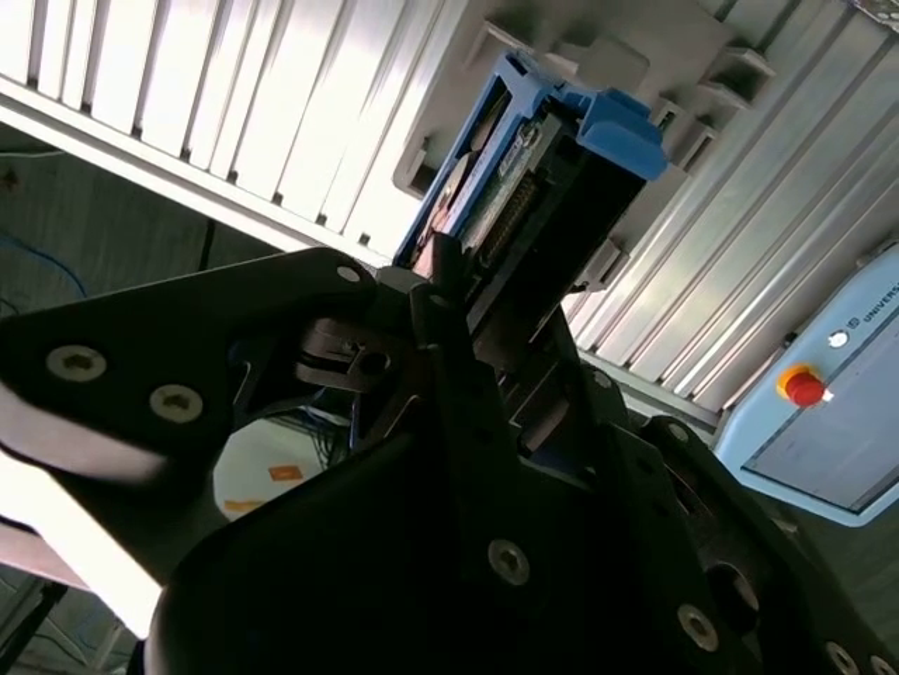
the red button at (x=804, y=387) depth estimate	478 mm
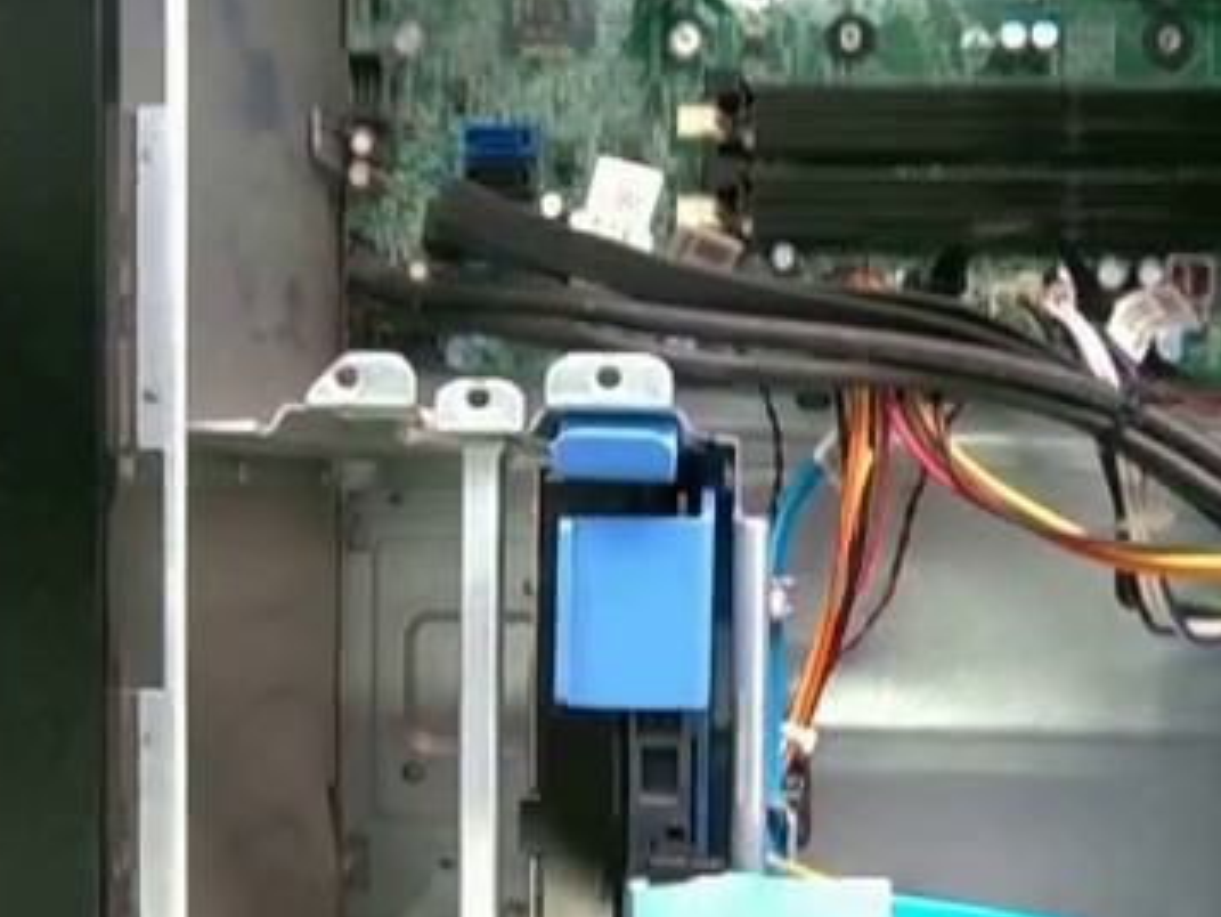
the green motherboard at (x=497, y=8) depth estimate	321 mm
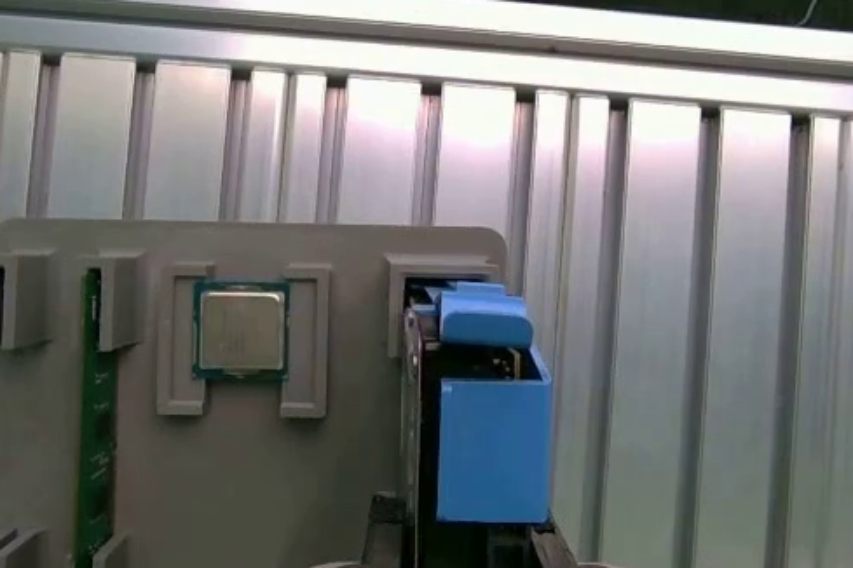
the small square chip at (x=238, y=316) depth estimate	259 mm
